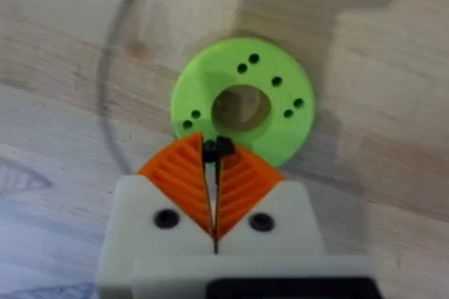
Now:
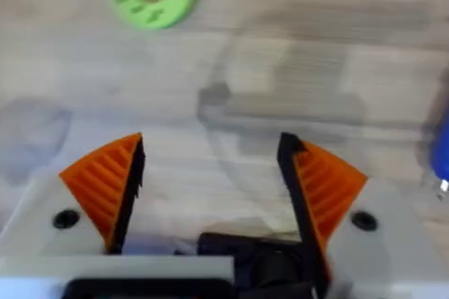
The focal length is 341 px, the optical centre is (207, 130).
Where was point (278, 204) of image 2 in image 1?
out of view
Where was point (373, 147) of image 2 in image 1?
out of view
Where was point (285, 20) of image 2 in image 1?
[429, 192]
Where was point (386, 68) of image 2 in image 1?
out of view
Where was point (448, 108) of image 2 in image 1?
out of view
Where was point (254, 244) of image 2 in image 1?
out of view
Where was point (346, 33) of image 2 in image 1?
out of view
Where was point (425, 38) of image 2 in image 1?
out of view
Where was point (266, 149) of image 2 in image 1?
out of view
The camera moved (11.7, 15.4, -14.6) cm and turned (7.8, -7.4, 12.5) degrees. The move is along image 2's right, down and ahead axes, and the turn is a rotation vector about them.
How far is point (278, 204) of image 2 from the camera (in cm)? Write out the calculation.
Same point in image 1: out of view, so can't triangulate
Estimated depth ≈ 41.5 cm
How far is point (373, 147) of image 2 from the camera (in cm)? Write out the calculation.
Same point in image 1: out of view, so can't triangulate
Estimated depth ≈ 38.5 cm
